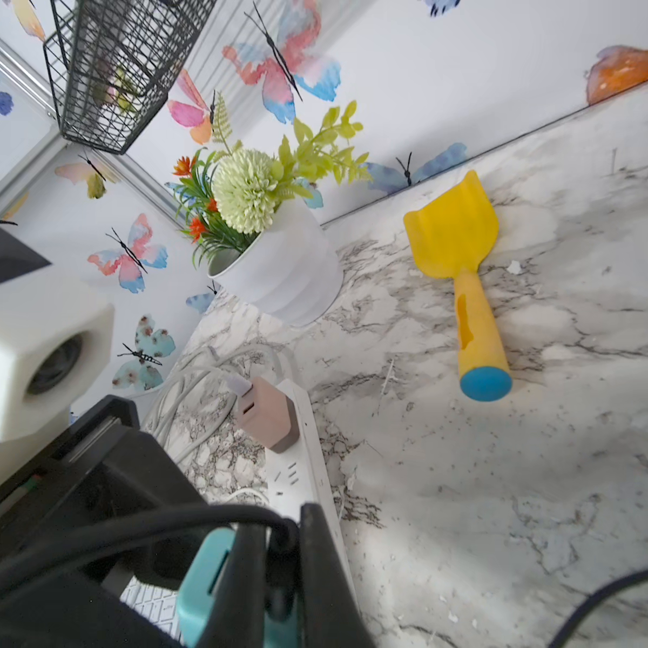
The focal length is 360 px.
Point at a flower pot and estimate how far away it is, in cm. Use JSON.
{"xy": [286, 275], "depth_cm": 36.6}
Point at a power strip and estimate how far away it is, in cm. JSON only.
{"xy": [296, 471], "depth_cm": 26.7}
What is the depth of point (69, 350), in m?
0.080
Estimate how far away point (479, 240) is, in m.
0.286
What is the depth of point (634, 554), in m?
0.142
